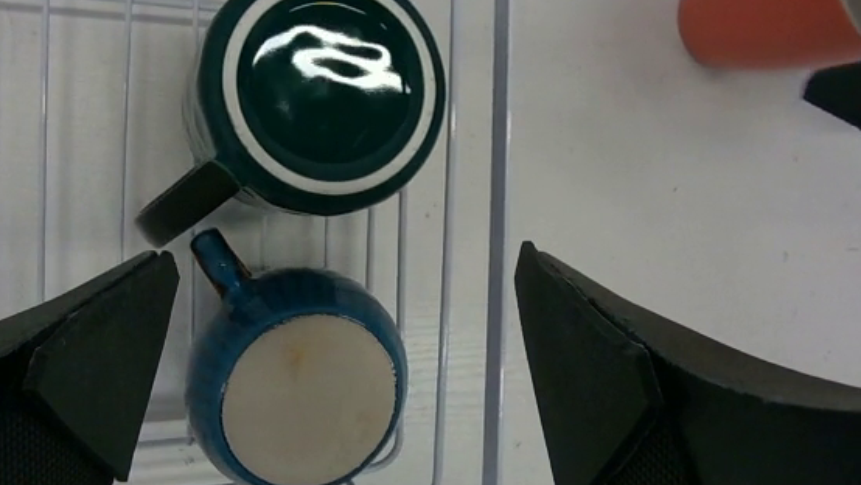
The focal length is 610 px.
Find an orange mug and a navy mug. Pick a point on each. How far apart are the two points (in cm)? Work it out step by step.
Orange mug: pixel (776, 5), depth ≈ 29.3 cm
Navy mug: pixel (299, 370), depth ≈ 20.9 cm
Offset in the image plane ≈ 27.0 cm
Depth offset = 29.3 − 20.9 = 8.4 cm
Distance = √(offset in the image plane² + depth offset²) = √(27.0² + 8.4²) = 28.3 cm
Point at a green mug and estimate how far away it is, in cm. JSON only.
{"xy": [317, 94], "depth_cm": 18.8}
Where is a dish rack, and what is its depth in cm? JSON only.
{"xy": [33, 44], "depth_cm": 26.0}
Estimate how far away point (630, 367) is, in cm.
8.7
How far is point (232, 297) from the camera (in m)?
0.22
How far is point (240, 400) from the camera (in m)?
0.20
